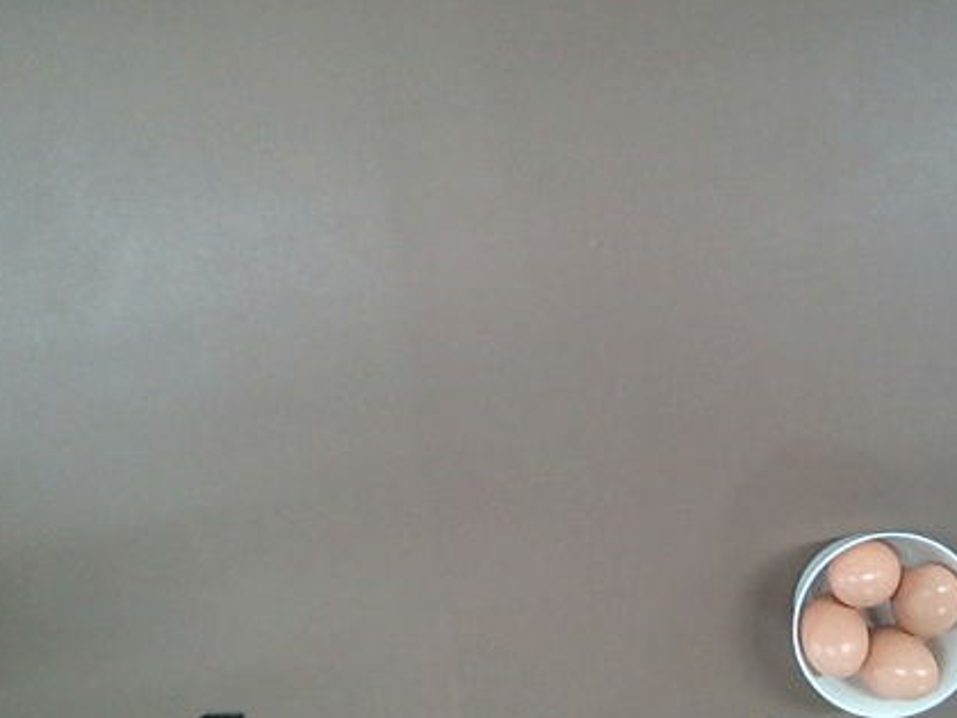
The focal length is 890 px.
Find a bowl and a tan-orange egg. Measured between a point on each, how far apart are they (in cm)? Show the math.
Bowl: at (955, 648), depth ≈ 54.2 cm
Tan-orange egg: at (898, 671), depth ≈ 52.5 cm
Difference in the image plane ≈ 4.2 cm
Depth difference = 54.2 - 52.5 = 1.7 cm
Straight-line distance = √(difference in the image plane² + depth difference²) = √(4.2² + 1.7²) = 4.5 cm
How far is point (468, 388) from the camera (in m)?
0.568
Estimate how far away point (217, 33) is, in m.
0.545
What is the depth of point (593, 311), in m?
0.561
